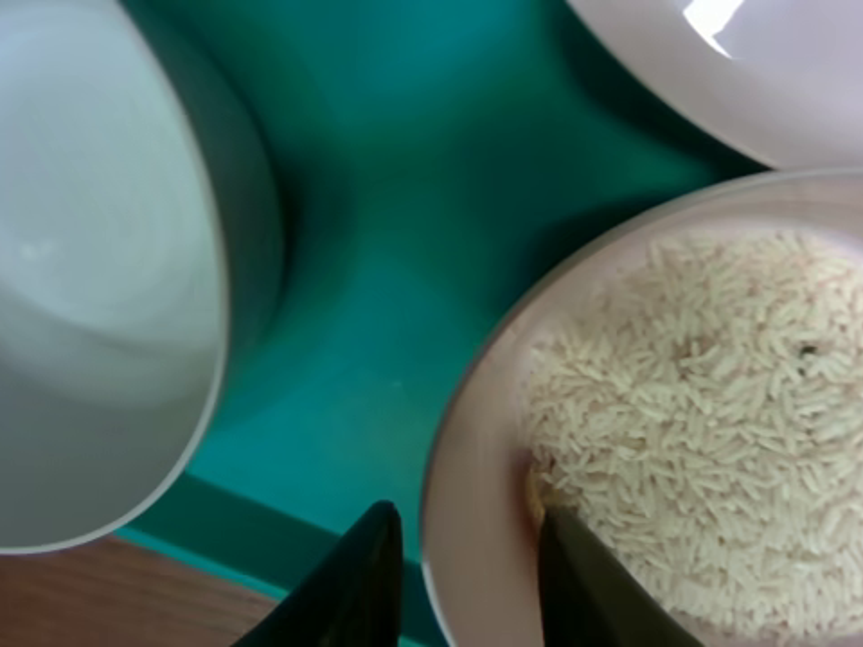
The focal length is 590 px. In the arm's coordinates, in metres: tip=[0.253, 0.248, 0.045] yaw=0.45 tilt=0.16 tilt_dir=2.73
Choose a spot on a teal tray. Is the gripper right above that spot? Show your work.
Teal tray: at (470, 141)
Spot straight below the gripper: (477, 471)
Error right in the image ~ -0.005 m
Error up in the image ~ 0.061 m
Image right, in the arm's axes = (cos(yaw), sin(yaw)) = (cos(0.45), sin(0.45)) = (0.900, 0.435)
Image up, in the arm's axes = (-sin(yaw), cos(yaw)) = (-0.435, 0.900)
Move = error right * image right + error up * image up = -0.005 * (0.900, 0.435) + 0.061 * (-0.435, 0.900) = (-0.031, 0.053) m
New position = tip + move = (0.253, 0.248) + (-0.031, 0.053) = (0.222, 0.301) m
Length of the move = sqrt((-0.031)**2 + 0.053**2) = 0.061 m
Lined up (within 0.02 m)? 0.061 >= 0.02, so no
